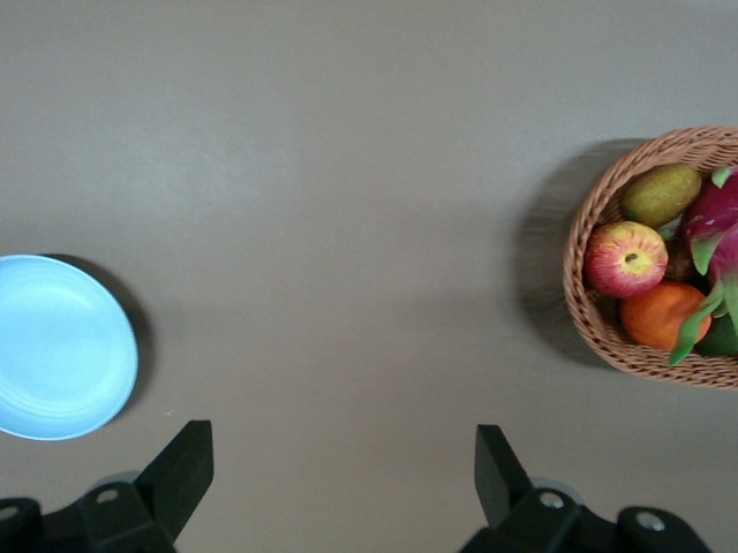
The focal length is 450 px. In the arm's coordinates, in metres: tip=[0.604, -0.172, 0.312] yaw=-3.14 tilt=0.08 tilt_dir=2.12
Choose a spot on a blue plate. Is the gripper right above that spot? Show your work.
Blue plate: at (67, 340)
Spot straight below the gripper: (351, 294)
Gap right in the image ≈ -0.302 m
Gap up in the image ≈ -0.042 m
Image right, in the arm's axes = (cos(yaw), sin(yaw)) = (cos(-3.14), sin(-3.14)) = (-1.000, -0.002)
Image up, in the arm's axes = (-sin(yaw), cos(yaw)) = (0.002, -1.000)
Move = gap right × image right + gap up × image up = -0.302 × (-1.000, -0.002) + (-0.042) × (0.002, -1.000) = (0.302, 0.043) m
New position = tip + move = (0.604, -0.172) + (0.302, 0.043) = (0.906, -0.129) m
Distance to move = √(0.302² + 0.043²) = 0.305 m
Lined up (within 0.02 m)? 0.305 ≥ 0.02, so no
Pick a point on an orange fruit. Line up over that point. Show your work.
Orange fruit: at (654, 313)
Spot straight below the gripper: (351, 294)
Gap right in the image ≈ 0.284 m
Gap up in the image ≈ -0.010 m
Image right, in the arm's axes = (cos(yaw), sin(yaw)) = (cos(-3.14), sin(-3.14)) = (-1.000, -0.002)
Image up, in the arm's axes = (-sin(yaw), cos(yaw)) = (0.002, -1.000)
Move = gap right × image right + gap up × image up = 0.284 × (-1.000, -0.002) + (-0.010) × (0.002, -1.000) = (-0.284, 0.009) m
New position = tip + move = (0.604, -0.172) + (-0.284, 0.009) = (0.320, -0.163) m
Distance to move = √((-0.284)² + 0.009²) = 0.284 m
Already lined up (within 0.02 m)? 0.284 ≥ 0.02, so no
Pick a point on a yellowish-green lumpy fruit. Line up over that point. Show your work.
Yellowish-green lumpy fruit: at (662, 192)
Spot straight below the gripper: (351, 294)
Gap right in the image ≈ 0.284 m
Gap up in the image ≈ 0.101 m
Image right, in the arm's axes = (cos(yaw), sin(yaw)) = (cos(-3.14), sin(-3.14)) = (-1.000, -0.002)
Image up, in the arm's axes = (-sin(yaw), cos(yaw)) = (0.002, -1.000)
Move = gap right × image right + gap up × image up = 0.284 × (-1.000, -0.002) + 0.101 × (0.002, -1.000) = (-0.284, -0.102) m
New position = tip + move = (0.604, -0.172) + (-0.284, -0.102) = (0.320, -0.274) m
Distance to move = √((-0.284)² + (-0.102)²) = 0.302 m
Already lined up (within 0.02 m)? 0.302 ≥ 0.02, so no
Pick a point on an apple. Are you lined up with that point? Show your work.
Apple: at (626, 256)
Spot straight below the gripper: (351, 294)
Gap right in the image ≈ 0.251 m
Gap up in the image ≈ 0.045 m
Image right, in the arm's axes = (cos(yaw), sin(yaw)) = (cos(-3.14), sin(-3.14)) = (-1.000, -0.002)
Image up, in the arm's axes = (-sin(yaw), cos(yaw)) = (0.002, -1.000)
Move = gap right × image right + gap up × image up = 0.251 × (-1.000, -0.002) + 0.045 × (0.002, -1.000) = (-0.251, -0.046) m
New position = tip + move = (0.604, -0.172) + (-0.251, -0.046) = (0.353, -0.218) m
Distance to move = √((-0.251)² + (-0.046)²) = 0.255 m
Lined up (within 0.02 m)? 0.255 ≥ 0.02, so no
